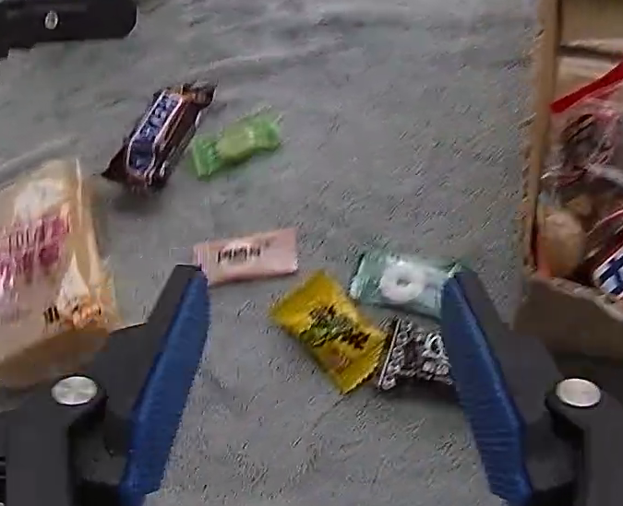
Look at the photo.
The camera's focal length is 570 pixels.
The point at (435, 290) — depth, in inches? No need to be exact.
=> approximately 9 in
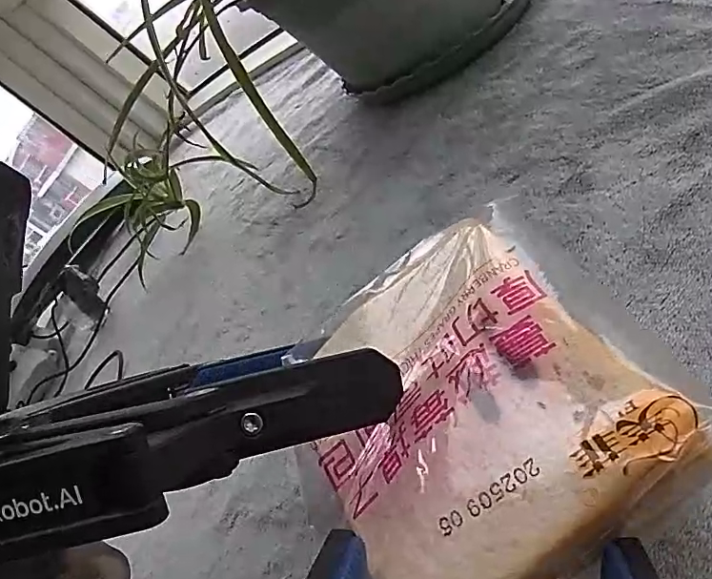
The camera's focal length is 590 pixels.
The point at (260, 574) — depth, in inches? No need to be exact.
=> approximately 9 in
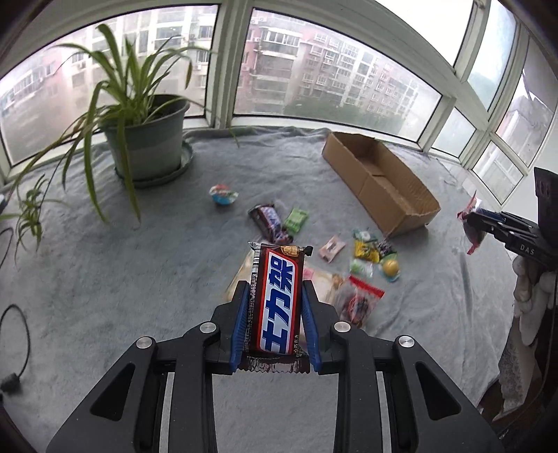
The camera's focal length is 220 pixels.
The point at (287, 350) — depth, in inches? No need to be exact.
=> approximately 3 in
